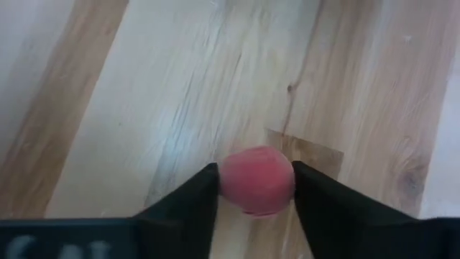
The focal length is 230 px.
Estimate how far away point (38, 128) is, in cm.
11.6
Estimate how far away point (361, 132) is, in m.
0.119
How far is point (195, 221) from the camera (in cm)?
6.7
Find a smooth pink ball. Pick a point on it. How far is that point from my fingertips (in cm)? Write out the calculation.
Where the fingertips would meet: pixel (254, 172), depth ≈ 11.0 cm
Smooth pink ball: pixel (256, 171), depth ≈ 9.1 cm
Ahead = object depth - fingertip depth = 9.1 - 11.0 = -1.9 cm
Right of the fingertips ≈ -0.1 cm
Down from the fingertips ≈ -0.4 cm
Straight-line distance = √(ahead² + right² + down²) = √((-1.9)² + (-0.1)² + (-0.4)²) = 1.9 cm
